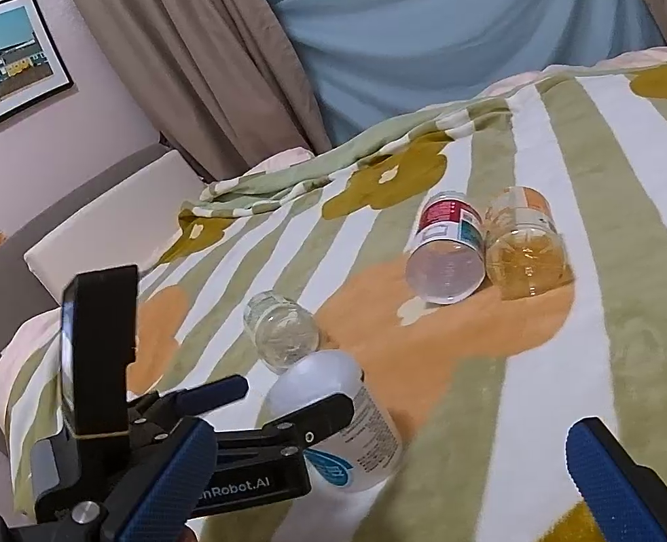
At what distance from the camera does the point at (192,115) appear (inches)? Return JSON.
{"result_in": 51.3}
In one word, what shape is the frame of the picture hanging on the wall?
Rectangular
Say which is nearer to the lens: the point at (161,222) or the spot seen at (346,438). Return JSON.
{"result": "spot seen at (346,438)"}
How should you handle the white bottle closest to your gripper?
Grip it gently but firmly around its sides so that it doesn't roll or get squashed.
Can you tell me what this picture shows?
A robot gripper is over a bed with a striped, flower-patterned blanket, on which lie a white bottle and three see-through containers, with curtains and a framed picture behind.
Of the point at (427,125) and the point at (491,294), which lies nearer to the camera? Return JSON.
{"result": "point at (491,294)"}
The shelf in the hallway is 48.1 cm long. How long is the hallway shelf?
The hallway shelf is 48.1 cm long.
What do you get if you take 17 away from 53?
Taking 17 away from 53 leaves 36.
